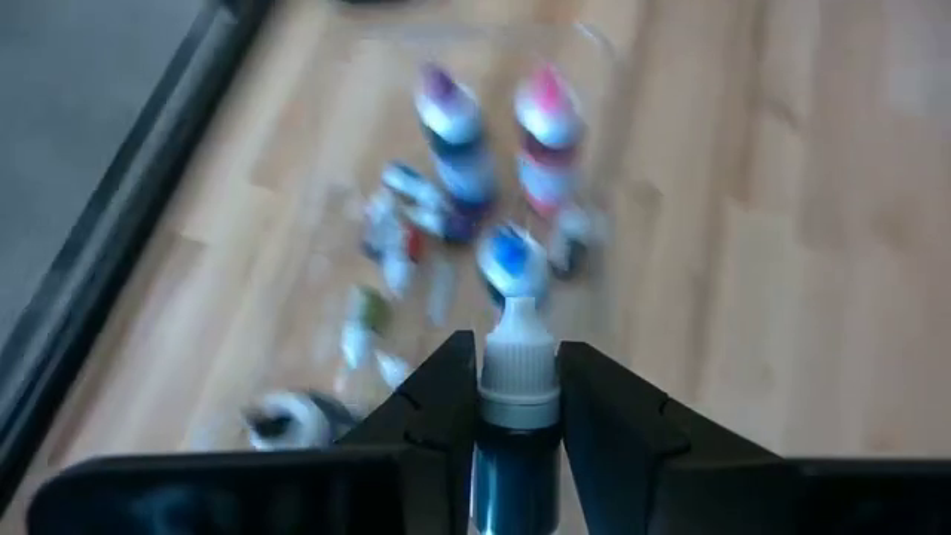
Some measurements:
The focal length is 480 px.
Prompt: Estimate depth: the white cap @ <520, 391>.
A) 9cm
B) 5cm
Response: A)

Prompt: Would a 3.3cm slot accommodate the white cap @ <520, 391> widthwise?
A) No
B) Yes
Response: B)

